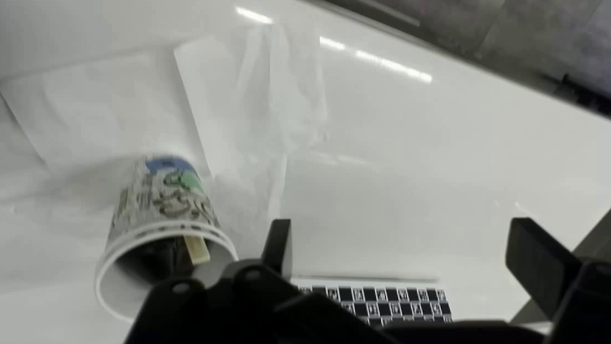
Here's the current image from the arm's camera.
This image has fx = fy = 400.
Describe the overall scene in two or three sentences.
A patterned cup with a pale stick-like item inside lies on a glossy white surface, next to some crumpled white paper or tissue. Dark gripper parts reach in from the bottom and right edges, and a black-and-white patterned board is partly visible between them. A grey floor shows beyond the edge of the surface.
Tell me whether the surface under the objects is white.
Yes, it is white.
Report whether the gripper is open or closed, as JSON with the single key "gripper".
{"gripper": "open"}
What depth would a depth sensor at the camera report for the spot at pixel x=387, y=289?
56.2 centimeters
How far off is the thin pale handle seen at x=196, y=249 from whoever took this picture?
24.7 centimeters
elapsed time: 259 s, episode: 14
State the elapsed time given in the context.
259 s
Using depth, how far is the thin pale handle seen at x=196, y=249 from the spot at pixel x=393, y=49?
24.9 centimeters
